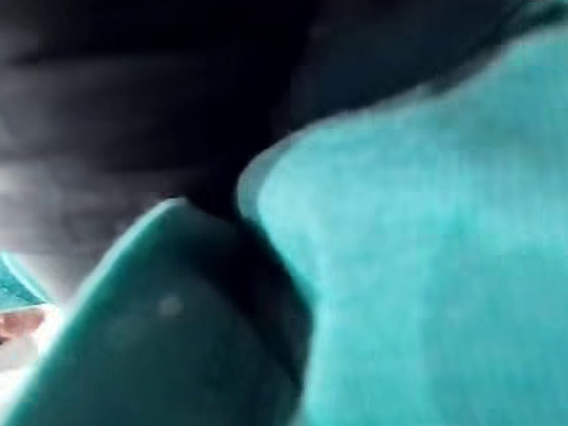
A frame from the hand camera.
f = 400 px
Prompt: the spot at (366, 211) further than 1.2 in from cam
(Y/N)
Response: Y

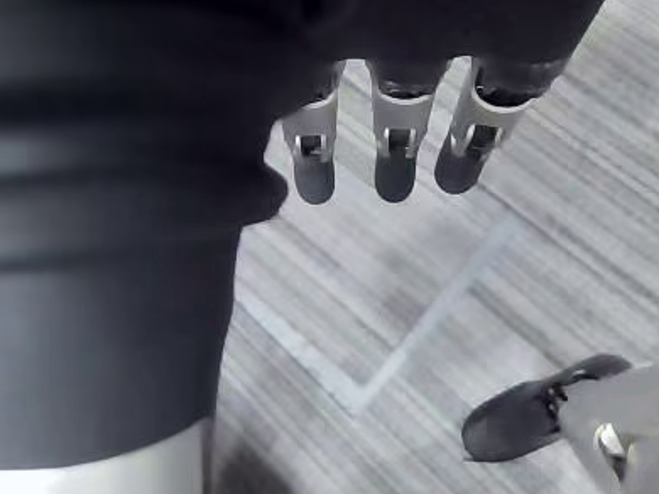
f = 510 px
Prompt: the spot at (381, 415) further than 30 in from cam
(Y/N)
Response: N

